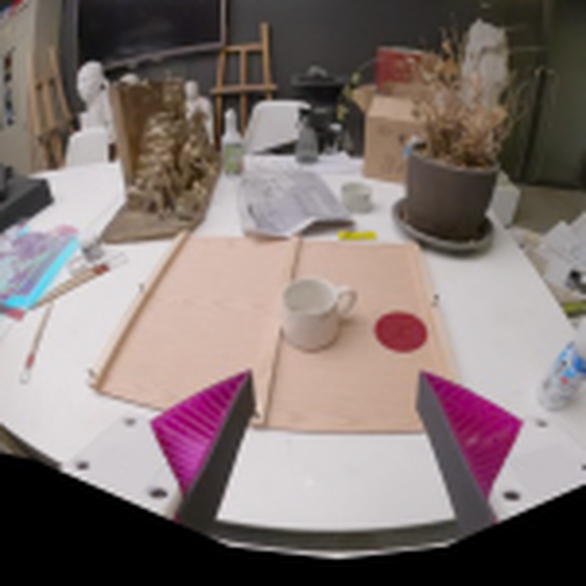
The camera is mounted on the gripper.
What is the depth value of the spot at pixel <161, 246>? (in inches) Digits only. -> 30.8
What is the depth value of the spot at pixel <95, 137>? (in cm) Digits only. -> 178.0
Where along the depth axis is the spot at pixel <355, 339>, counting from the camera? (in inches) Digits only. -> 21.5
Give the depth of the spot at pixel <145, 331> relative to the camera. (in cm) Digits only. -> 56.8
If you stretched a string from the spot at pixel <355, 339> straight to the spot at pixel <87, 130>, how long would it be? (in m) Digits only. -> 2.306
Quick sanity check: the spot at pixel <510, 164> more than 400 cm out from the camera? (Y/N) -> N
